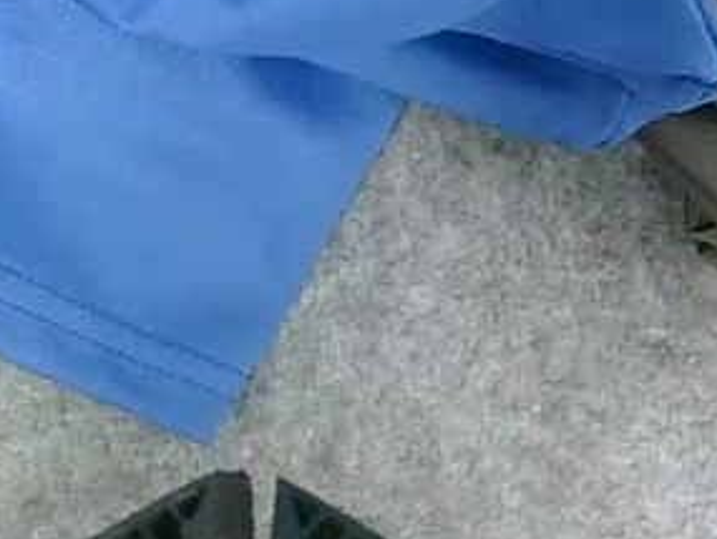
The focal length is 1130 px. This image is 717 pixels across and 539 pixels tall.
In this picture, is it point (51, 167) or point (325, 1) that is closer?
point (325, 1)

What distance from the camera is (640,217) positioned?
257 mm

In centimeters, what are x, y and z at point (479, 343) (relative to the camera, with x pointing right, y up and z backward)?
(2.7, -1.7, -25.3)

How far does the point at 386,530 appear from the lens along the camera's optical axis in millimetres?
253

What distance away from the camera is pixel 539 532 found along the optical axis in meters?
0.26

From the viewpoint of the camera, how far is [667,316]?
10.32 inches

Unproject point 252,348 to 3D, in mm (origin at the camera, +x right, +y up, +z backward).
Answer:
(-23, -17, -242)

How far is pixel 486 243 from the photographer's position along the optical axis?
251 mm

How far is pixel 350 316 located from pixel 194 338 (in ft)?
0.11

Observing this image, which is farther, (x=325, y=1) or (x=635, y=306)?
(x=635, y=306)

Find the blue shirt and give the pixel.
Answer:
(172, 46)

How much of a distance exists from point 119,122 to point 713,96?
4.49 inches

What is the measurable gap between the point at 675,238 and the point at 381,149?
0.07 meters

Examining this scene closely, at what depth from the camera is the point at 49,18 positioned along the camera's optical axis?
220 millimetres

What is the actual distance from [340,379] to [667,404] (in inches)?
3.07

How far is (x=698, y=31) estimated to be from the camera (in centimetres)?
19.8

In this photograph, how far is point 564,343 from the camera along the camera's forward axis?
25.7 centimetres
